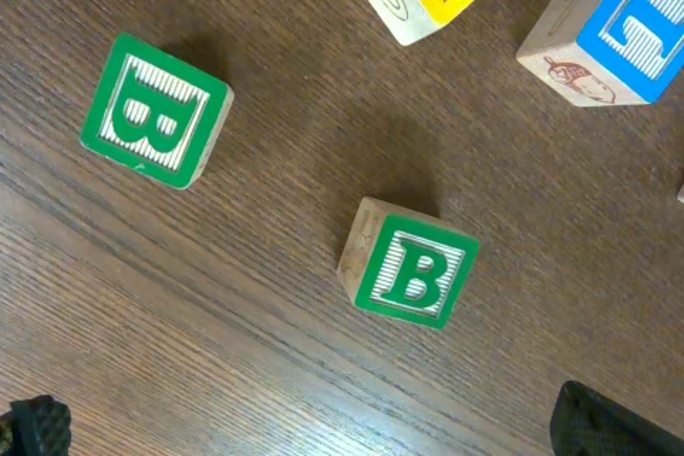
In image terms, the vertical direction the block located at (161, 101) must move to reach the wooden cube located at (420, 23) is up.
Compared with the block located at (161, 101), the wooden cube located at (420, 23) sits to the right in the photo.
